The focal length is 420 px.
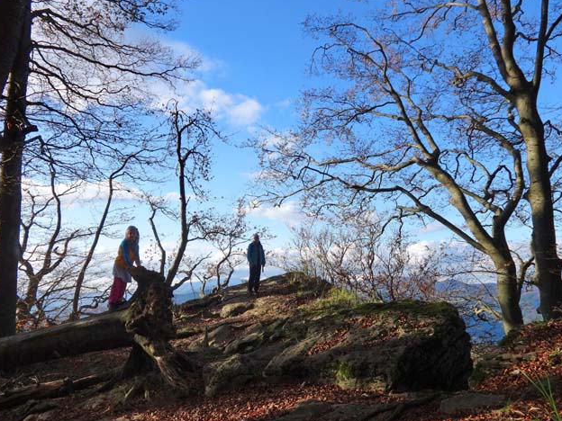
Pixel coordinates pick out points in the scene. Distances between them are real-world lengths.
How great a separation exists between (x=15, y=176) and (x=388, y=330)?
628 centimetres

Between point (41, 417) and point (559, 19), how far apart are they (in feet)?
44.6

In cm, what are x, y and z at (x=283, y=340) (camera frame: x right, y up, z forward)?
(4, -216, 687)

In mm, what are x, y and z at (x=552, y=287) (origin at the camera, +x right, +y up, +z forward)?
(5970, -1697, 9231)

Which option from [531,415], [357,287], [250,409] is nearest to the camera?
[531,415]

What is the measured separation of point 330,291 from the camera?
12.7 m

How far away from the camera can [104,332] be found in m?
6.85

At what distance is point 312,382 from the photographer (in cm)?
539

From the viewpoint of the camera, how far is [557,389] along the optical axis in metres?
3.85

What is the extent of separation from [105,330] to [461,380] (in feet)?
18.0

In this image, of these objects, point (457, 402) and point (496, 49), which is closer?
point (457, 402)

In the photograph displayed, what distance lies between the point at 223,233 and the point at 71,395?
5.50 meters

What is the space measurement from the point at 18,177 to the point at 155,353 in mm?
3734

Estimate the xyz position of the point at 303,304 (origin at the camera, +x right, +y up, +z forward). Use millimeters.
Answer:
(631, -2708, 11928)

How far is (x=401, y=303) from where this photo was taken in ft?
21.7

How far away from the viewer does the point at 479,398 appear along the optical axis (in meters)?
3.96

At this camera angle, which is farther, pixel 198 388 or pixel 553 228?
pixel 553 228

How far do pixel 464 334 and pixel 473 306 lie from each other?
666 cm

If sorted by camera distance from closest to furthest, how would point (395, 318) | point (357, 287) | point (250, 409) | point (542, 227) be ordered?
point (250, 409) < point (395, 318) < point (542, 227) < point (357, 287)

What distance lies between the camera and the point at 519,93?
1006cm

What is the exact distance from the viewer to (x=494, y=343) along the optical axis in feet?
33.0

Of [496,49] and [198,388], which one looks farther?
[496,49]

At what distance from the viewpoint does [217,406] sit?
5206mm
